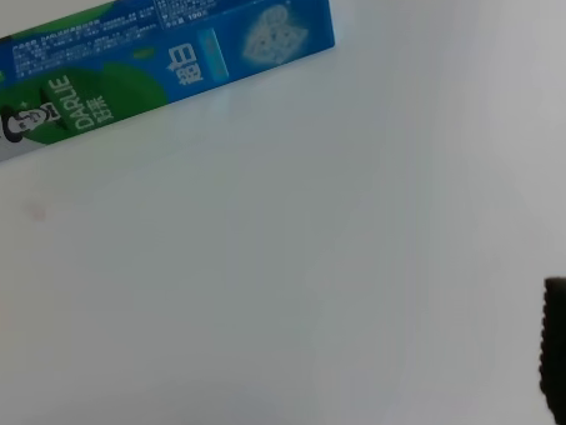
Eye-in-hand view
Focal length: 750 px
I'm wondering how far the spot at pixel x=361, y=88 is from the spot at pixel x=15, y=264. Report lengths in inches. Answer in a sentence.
The spot at pixel x=15, y=264 and the spot at pixel x=361, y=88 sit about 8.7 inches from each other.
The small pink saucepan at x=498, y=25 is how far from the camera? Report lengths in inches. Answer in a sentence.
I can't find the small pink saucepan in this picture.
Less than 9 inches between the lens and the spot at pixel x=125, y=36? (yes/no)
no
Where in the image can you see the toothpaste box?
x=138, y=53
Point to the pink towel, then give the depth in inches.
The camera can't see the pink towel from here.
